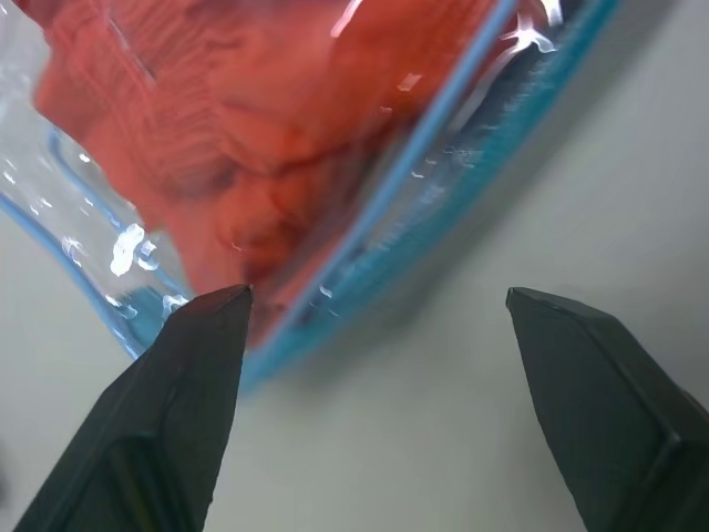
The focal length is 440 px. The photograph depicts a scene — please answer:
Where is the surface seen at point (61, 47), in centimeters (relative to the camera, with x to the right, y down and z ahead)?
(-9.7, -7.3, 14.2)

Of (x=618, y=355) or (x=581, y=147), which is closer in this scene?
(x=618, y=355)

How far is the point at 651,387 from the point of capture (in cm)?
6.1

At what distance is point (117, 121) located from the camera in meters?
0.137

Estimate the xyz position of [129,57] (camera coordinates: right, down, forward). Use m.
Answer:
(-0.066, -0.062, 0.127)

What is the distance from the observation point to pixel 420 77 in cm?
8.7

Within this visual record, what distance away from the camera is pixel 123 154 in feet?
0.458

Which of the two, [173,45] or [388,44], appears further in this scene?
[173,45]

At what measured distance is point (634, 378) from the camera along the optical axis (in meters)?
0.062

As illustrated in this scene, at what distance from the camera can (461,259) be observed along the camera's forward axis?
0.118 m

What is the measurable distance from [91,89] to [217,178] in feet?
0.220

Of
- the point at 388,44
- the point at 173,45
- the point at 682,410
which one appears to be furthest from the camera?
the point at 173,45

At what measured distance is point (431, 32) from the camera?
0.084 meters

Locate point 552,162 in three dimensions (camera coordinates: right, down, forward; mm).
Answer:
(48, -25, 105)

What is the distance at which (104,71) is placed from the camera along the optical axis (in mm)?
135

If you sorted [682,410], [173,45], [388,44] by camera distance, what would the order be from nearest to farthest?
1. [682,410]
2. [388,44]
3. [173,45]

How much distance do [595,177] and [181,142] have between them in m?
0.106

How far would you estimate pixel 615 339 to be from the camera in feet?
0.226

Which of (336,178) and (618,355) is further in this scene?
(336,178)

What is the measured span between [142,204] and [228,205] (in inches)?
2.00

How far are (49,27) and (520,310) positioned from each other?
0.174 meters

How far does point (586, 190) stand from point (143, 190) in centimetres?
12.8

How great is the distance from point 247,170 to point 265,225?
0.045 ft
